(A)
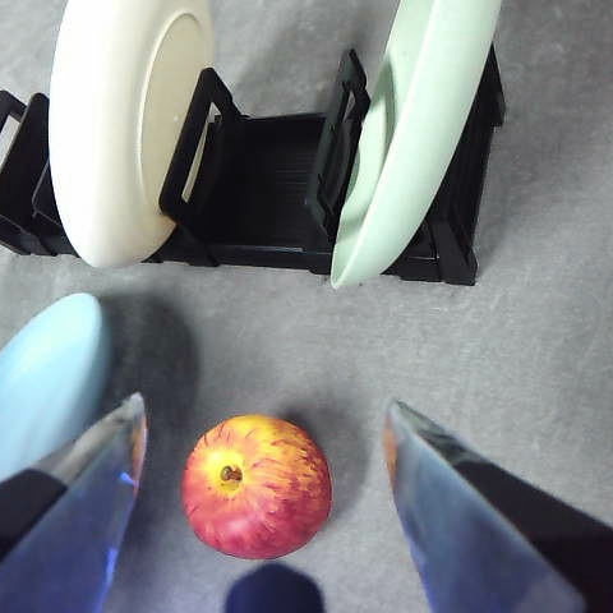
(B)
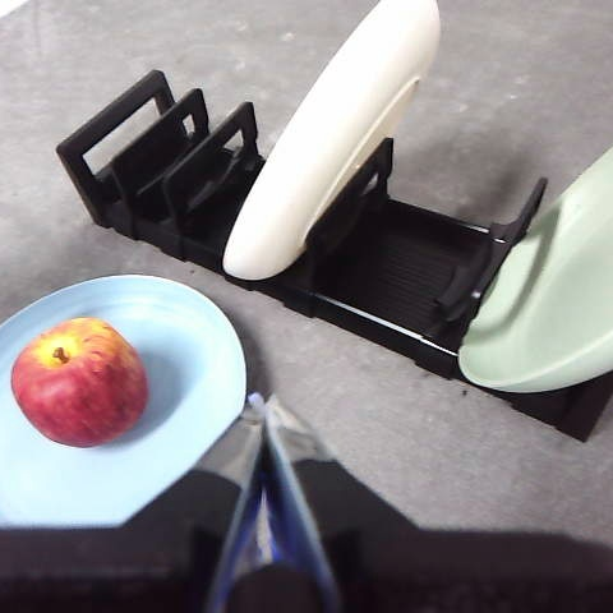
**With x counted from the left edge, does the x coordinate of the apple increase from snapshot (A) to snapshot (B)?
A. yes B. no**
B.

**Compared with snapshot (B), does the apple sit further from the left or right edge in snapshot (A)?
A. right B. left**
B.

